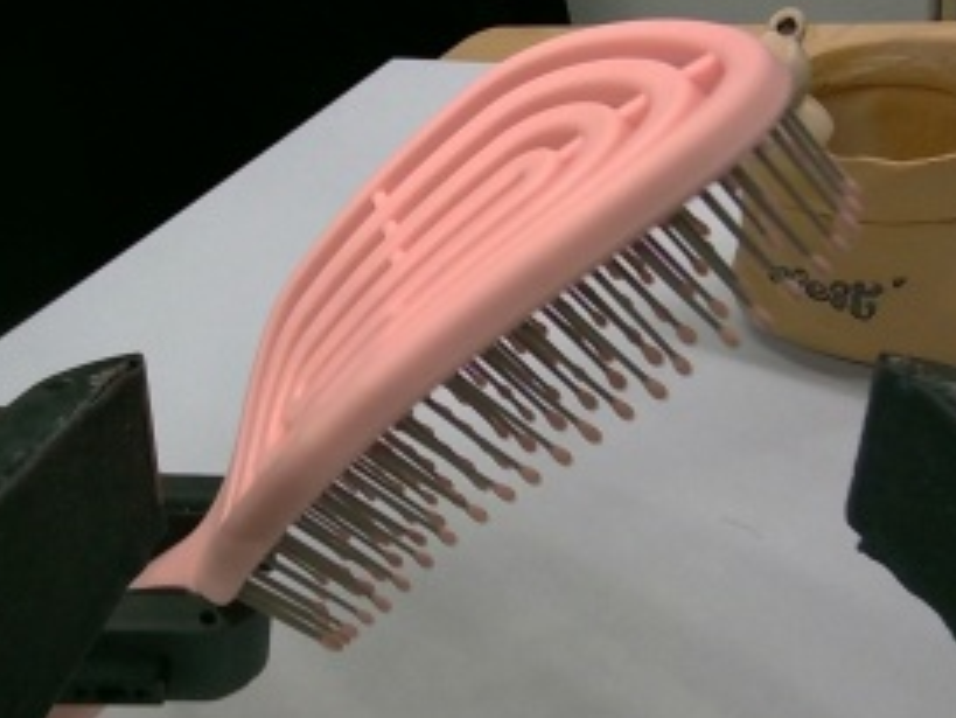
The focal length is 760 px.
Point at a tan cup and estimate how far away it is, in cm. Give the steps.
Location: (943, 103)
Edge pixels: (859, 357), (934, 37)
Size in pixels = √((934 - 859)² + (357 - 37)²) = 329 px
Physical size ≈ 9.6 cm
Depth = focal length · physical size / size in pixels = 760 · 9.6 / 329 = 22.2 cm
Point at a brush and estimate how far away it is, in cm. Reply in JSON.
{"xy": [509, 288], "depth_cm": 8.7}
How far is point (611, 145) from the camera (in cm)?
9.6
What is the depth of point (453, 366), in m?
0.09
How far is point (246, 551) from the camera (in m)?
0.11
